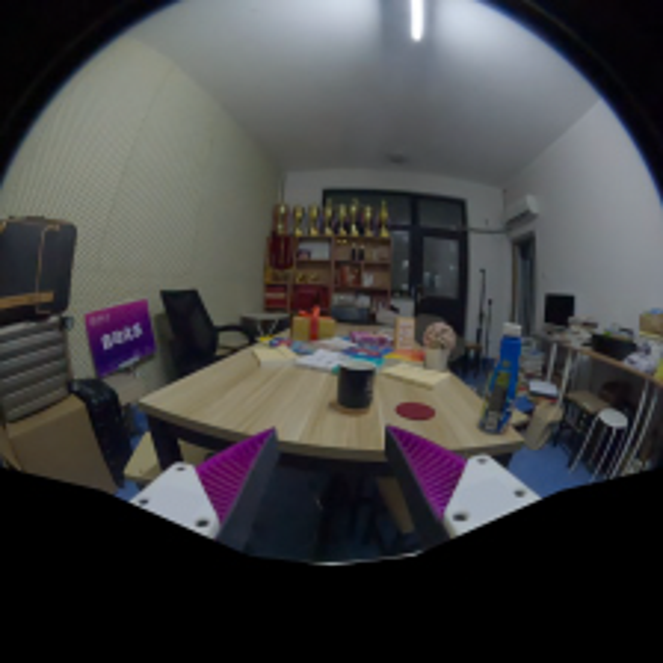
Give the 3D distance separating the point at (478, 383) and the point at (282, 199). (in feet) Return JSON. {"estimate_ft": 13.0}
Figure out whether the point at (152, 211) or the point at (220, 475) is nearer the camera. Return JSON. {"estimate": "point at (220, 475)"}
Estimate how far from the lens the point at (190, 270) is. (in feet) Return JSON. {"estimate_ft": 6.8}
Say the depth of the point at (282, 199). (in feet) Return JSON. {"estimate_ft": 12.5}
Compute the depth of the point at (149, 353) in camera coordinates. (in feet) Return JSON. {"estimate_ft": 5.2}
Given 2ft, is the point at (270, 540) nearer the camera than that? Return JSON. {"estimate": false}
